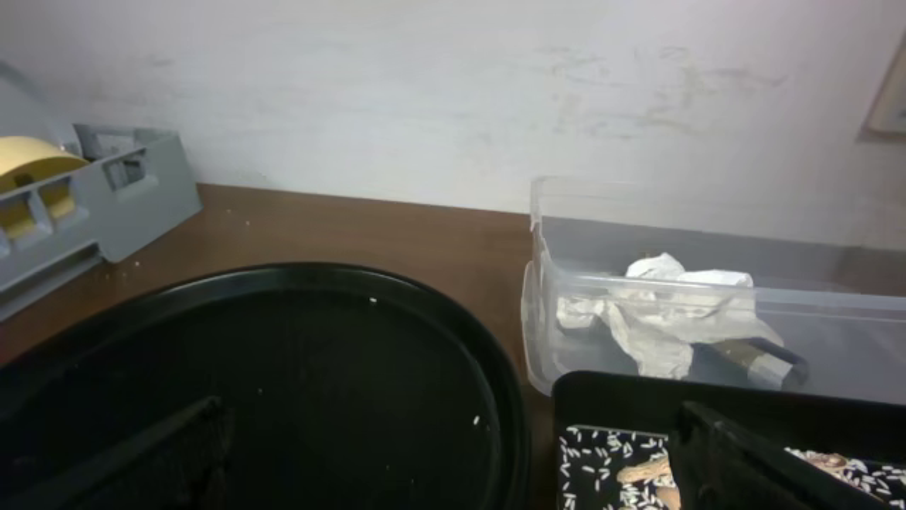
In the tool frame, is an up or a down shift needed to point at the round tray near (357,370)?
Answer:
It's down.
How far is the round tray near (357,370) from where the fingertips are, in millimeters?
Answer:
Something like 267 millimetres.
